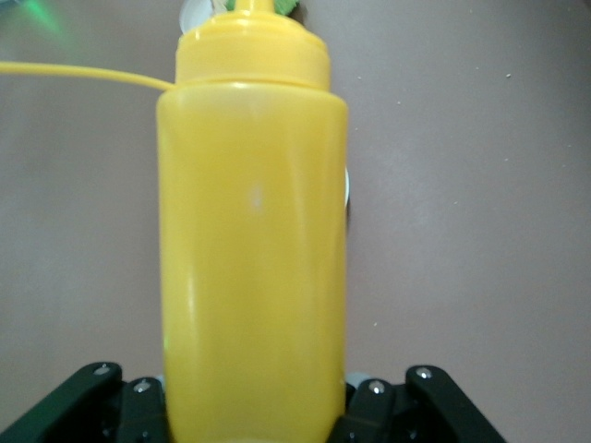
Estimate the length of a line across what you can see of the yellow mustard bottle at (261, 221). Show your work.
Real size ≈ 4.7 cm
Opposite edges: (161, 221), (344, 221)
Apparent size = 344 − 161 = 183 px
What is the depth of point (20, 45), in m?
0.752
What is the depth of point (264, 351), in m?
0.083
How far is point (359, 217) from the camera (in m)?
0.395
